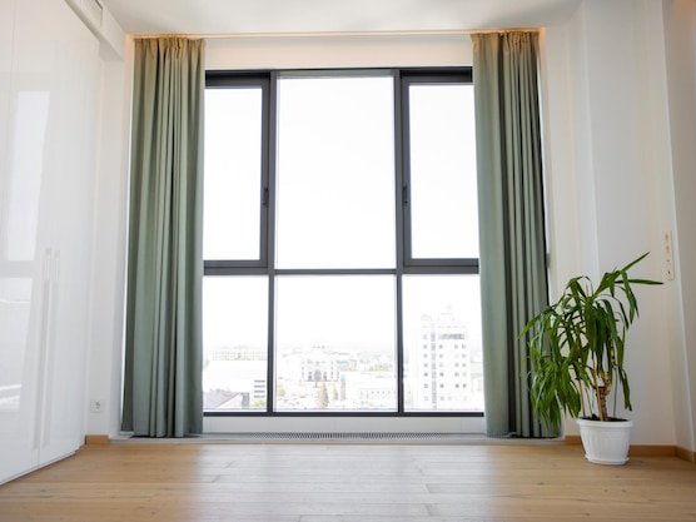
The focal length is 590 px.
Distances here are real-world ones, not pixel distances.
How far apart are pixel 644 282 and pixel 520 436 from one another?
1217mm

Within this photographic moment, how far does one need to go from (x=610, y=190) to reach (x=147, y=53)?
9.86ft

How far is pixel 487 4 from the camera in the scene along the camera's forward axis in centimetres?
354

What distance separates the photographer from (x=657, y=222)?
340cm

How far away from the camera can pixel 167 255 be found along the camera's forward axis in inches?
145

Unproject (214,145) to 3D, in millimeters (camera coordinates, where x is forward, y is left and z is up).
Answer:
(4035, 911, 787)

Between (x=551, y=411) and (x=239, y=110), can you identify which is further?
(x=239, y=110)

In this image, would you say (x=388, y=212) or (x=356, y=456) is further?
(x=388, y=212)

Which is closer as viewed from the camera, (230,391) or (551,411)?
(551,411)

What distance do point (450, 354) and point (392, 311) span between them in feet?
1.53

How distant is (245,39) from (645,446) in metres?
3.44

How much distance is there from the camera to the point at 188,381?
3.65 metres

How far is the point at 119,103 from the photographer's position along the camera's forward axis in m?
3.75

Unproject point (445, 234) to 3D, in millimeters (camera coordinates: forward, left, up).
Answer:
(3974, -644, 175)

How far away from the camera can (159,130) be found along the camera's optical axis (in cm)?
377

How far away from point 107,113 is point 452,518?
3114 mm

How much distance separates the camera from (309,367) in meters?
3.91

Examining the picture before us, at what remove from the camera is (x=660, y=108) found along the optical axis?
11.0 ft

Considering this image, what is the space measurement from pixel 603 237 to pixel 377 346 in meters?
1.52

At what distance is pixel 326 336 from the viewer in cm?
394

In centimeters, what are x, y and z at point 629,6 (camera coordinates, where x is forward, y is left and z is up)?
(352, -164, 149)
